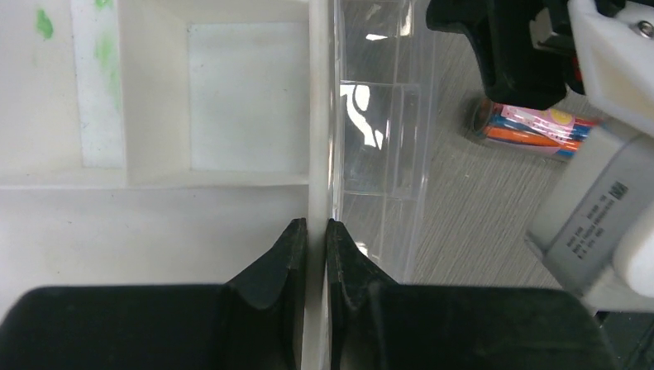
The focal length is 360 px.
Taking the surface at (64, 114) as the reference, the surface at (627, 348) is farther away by 16.4 cm.
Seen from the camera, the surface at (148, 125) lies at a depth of 16.4 cm.
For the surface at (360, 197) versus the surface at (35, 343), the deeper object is the surface at (360, 197).
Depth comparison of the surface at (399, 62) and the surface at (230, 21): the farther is the surface at (399, 62).
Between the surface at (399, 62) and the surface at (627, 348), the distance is 35.6 cm.
